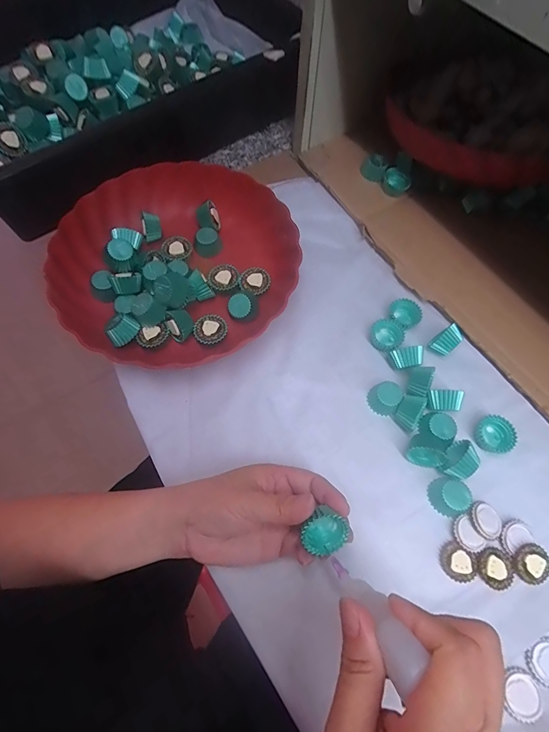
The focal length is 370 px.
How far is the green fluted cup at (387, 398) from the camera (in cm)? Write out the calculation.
Opposite edges: (366, 396), (403, 396)
True size: about 3.4 cm
Size in the image = 403 - 366 = 37 px
Depth = focal length * true size / size in the image = 370 * 3.4 / 37 = 34.0 cm
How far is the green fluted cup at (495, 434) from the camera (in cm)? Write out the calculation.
Opposite edges: (473, 434), (517, 434)
True size: about 3.9 cm
Size in the image = 517 - 473 = 44 px
Depth = focal length * true size / size in the image = 370 * 3.9 / 44 = 32.8 cm
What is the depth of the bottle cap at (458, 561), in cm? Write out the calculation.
Opposite edges: (455, 542), (455, 581)
True size: about 3.0 cm
Size in the image = 581 - 542 = 39 px
Depth = focal length * true size / size in the image = 370 * 3.0 / 39 = 28.5 cm
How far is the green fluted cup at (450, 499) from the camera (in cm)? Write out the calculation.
Opposite edges: (427, 496), (472, 496)
True size: about 3.7 cm
Size in the image = 472 - 427 = 45 px
Depth = focal length * true size / size in the image = 370 * 3.7 / 45 = 30.4 cm
